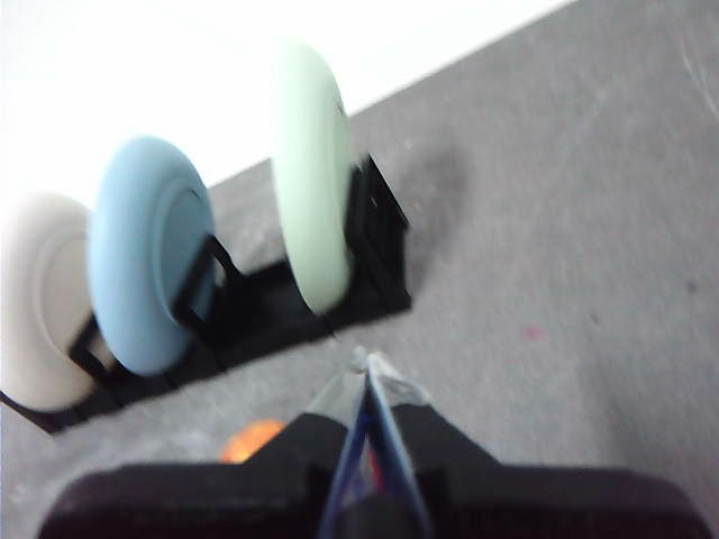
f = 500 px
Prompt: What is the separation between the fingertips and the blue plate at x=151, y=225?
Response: 29.2 cm

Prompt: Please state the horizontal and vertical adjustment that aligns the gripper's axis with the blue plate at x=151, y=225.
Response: 15.8 cm left, then 3.3 cm down

